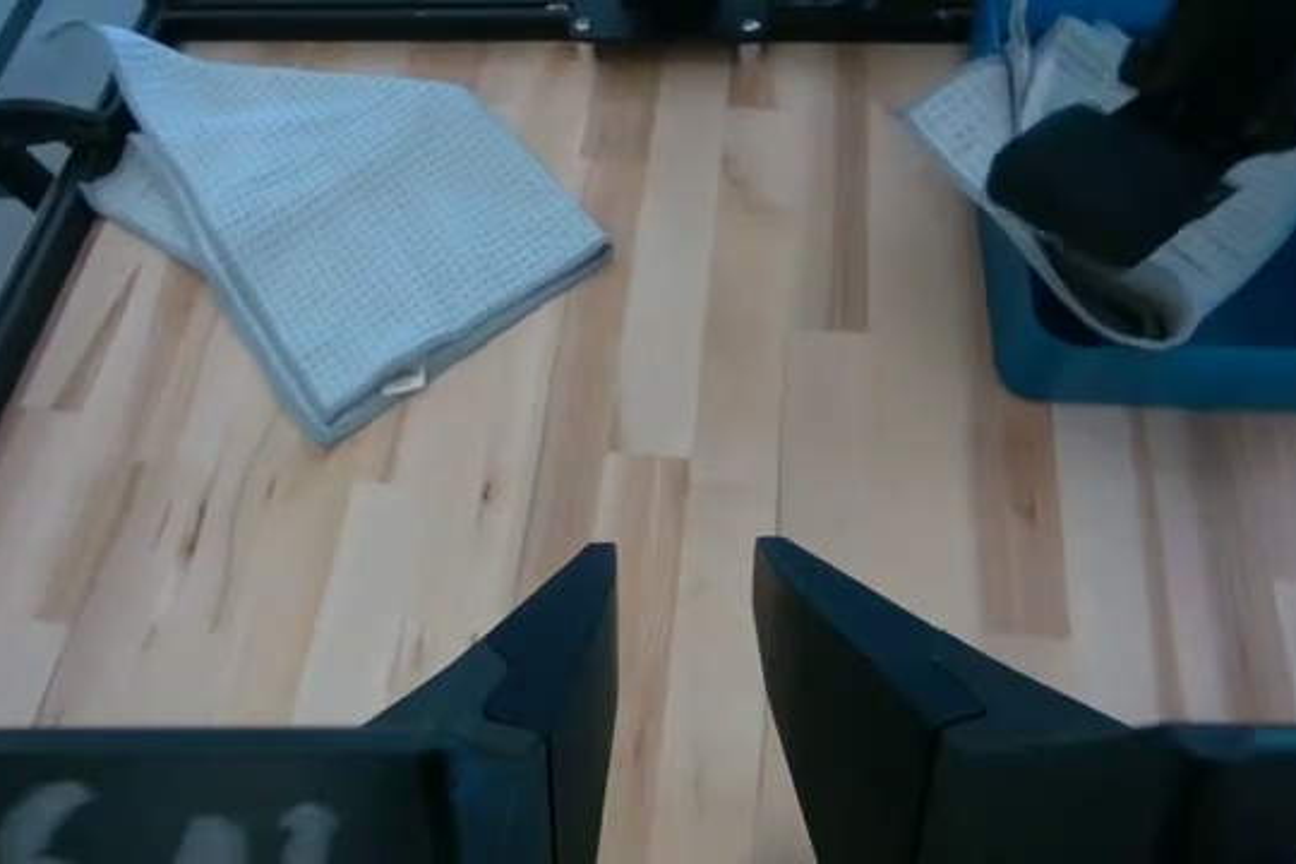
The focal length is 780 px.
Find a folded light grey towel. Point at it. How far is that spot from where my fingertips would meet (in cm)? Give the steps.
Where the fingertips would meet: at (682, 575), depth ≈ 11.0 cm
Folded light grey towel: at (351, 229), depth ≈ 47.4 cm
Ahead = object depth - fingertip depth = 47.4 - 11.0 = 36.4 cm
Right of the fingertips ≈ -16.8 cm
Down from the fingertips ≈ -14.8 cm
Total distance = √(ahead² + right² + down²) = √(36.4² + (-16.8)² + (-14.8)²) = 42.7 cm
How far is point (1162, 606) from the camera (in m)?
0.347
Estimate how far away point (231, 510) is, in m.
0.413
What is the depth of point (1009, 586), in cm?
35.7
